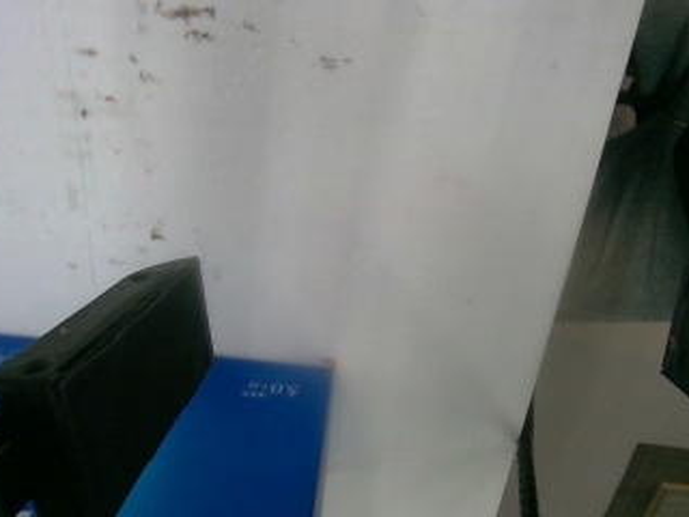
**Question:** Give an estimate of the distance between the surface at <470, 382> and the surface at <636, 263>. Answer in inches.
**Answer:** distance from the surface at <470, 382> to the surface at <636, 263> is roughly 10.4 in

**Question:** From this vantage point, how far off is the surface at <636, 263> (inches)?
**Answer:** From where the picture was taken, the surface at <636, 263> is about 17.8 in away.

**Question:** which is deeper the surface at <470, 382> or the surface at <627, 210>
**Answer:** Measured from the camera, the farther of the surface at <470, 382> and the surface at <627, 210> is the surface at <627, 210>.

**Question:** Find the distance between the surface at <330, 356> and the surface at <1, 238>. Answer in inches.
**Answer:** The estimated distance from the surface at <1, 238> to the surface at <330, 356> is 8.3 in.

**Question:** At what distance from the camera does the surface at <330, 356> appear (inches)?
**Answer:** The camera sees the surface at <330, 356> at a depth of 12.5 in.

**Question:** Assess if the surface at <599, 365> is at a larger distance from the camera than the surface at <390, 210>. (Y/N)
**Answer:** Y

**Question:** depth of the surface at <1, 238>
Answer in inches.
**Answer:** The surface at <1, 238> has a depth from the camera of 11.8 in.

